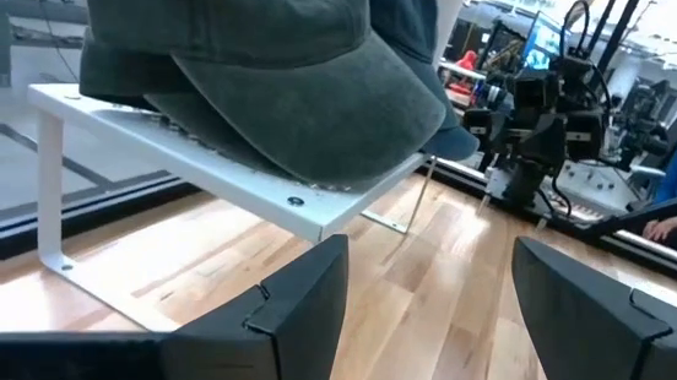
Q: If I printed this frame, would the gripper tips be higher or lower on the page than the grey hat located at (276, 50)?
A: Lower
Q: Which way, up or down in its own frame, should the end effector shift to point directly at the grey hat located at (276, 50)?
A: up
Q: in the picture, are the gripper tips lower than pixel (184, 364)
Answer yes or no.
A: No
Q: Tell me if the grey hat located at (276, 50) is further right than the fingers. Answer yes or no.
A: No
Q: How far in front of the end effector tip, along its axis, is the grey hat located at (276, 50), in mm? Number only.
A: 150
